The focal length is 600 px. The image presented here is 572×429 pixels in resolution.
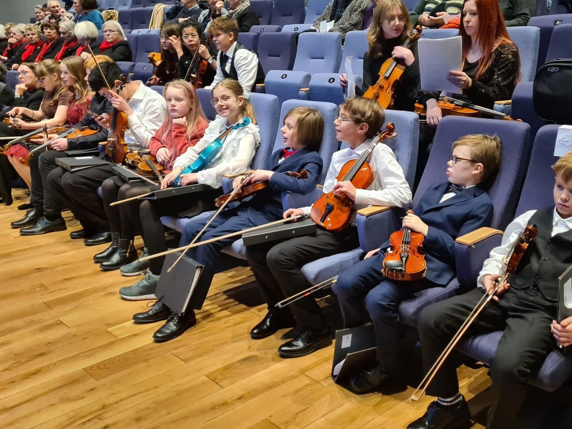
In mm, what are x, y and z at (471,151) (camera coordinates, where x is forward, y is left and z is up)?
(2136, -665, 226)

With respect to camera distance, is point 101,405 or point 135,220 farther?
point 135,220

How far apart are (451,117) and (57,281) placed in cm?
223

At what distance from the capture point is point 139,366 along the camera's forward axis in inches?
94.5

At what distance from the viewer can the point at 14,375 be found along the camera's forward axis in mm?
2402

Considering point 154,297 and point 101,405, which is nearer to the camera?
point 101,405

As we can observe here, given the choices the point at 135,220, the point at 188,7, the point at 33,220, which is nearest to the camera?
the point at 135,220

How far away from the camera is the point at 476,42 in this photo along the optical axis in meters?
2.77

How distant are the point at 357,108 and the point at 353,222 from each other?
46 centimetres

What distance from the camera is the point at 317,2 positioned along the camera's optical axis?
6145 mm

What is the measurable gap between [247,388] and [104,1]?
10015 mm

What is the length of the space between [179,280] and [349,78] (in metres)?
1.28

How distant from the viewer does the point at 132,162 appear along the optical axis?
137 inches

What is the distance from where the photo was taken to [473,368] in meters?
2.18

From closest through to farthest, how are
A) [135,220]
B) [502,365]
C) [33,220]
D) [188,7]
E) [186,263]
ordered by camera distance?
[502,365] → [186,263] → [135,220] → [33,220] → [188,7]

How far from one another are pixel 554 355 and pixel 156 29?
247 inches

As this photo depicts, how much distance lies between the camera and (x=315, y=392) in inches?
84.3

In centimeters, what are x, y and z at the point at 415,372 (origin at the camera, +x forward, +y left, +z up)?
(224, -49, -59)

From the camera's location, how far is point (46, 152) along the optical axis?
4.09 m

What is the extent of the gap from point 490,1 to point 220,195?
5.15 feet

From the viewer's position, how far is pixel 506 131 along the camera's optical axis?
2171 millimetres

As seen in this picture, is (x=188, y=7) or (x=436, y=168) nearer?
(x=436, y=168)

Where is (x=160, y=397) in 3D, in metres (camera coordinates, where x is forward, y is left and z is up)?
(2.18, 0.45, -0.66)
